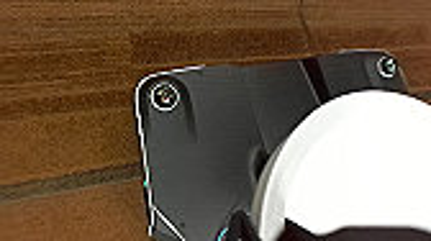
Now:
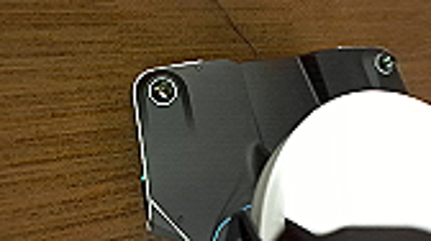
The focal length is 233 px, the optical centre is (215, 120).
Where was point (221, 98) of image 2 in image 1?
[223, 102]
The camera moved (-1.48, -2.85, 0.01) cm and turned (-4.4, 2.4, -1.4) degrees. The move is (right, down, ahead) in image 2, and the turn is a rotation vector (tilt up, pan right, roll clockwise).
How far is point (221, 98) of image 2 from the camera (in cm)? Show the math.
Match in image 1: (223, 102)
Lens distortion: small
With the camera's turn undone = (223, 102) rotated by (4.4, -2.4, 1.4) degrees = (214, 84)
Disparity in y = 84 - 98 = -14 px
Pixels from centre = 84 - 120 = -36 px
Depth = (focal length * move down - pixels from centre * move ahead) / disparity = (233 * (-2.85) - (-36) * 0.01) / (-14) = (-664.05 - (-0.36)) / (-14) = -663.69 / (-14) = 47.4 cm
